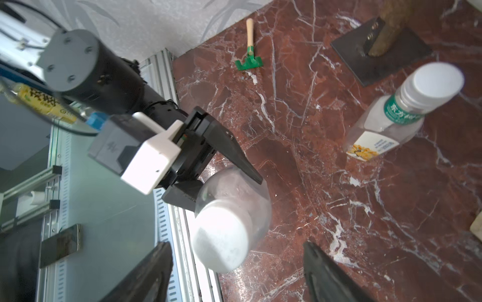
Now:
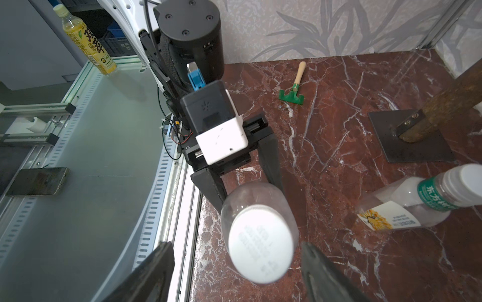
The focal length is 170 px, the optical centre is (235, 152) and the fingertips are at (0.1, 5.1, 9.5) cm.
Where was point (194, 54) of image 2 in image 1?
[99, 90]
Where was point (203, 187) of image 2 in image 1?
[177, 201]
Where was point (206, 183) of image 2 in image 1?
[178, 197]
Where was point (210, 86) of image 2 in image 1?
[105, 127]
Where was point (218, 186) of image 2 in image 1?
[190, 194]
